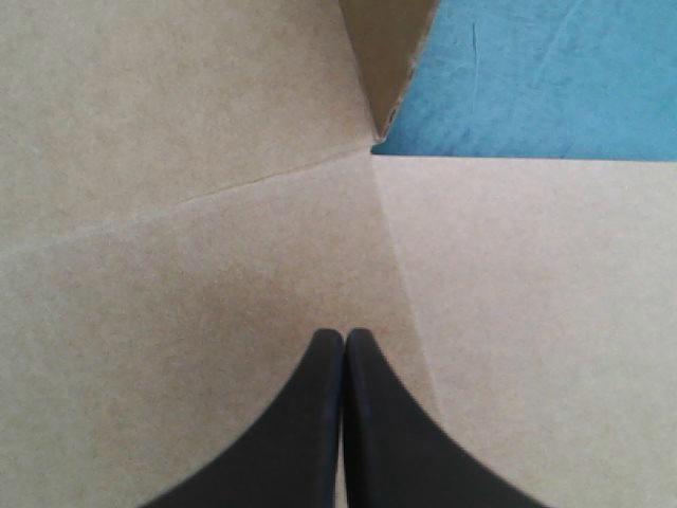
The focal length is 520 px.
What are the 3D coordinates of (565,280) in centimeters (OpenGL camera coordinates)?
(7.5, -1.7, -17.4)

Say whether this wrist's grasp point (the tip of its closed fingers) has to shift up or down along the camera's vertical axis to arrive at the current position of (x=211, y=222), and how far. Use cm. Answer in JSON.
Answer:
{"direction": "up", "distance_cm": 3.4}

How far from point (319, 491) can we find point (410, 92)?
0.451ft

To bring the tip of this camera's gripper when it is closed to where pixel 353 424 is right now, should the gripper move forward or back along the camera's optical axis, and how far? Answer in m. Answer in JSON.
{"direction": "back", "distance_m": 0.033}

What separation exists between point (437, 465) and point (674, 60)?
0.158m

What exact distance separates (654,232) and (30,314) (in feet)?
0.681

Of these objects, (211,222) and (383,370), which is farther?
(211,222)

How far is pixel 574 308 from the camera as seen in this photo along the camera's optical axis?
17.4 cm

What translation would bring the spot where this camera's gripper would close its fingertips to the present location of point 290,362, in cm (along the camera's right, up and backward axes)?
(-1.7, -1.2, -5.0)

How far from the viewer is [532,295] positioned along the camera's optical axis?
0.175 m

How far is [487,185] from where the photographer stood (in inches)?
6.83

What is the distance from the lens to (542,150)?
0.171 metres

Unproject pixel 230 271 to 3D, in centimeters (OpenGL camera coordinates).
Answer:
(-3.5, -1.4, -17.2)

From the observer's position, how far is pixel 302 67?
0.544 ft

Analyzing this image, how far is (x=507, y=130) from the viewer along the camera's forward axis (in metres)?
0.172

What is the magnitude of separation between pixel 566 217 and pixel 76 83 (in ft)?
0.543

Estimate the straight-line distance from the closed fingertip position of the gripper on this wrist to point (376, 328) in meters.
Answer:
0.052

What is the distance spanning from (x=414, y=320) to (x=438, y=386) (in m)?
0.025

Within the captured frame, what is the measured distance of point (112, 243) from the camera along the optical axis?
0.570 feet

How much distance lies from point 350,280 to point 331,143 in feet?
0.149

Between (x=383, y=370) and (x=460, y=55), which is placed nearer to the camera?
(x=383, y=370)

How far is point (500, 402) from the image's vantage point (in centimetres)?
17.9

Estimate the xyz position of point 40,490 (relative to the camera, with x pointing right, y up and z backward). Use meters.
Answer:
(-0.103, -0.091, -0.183)

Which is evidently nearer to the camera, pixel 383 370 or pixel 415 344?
pixel 383 370

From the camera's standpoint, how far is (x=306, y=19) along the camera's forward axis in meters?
0.164
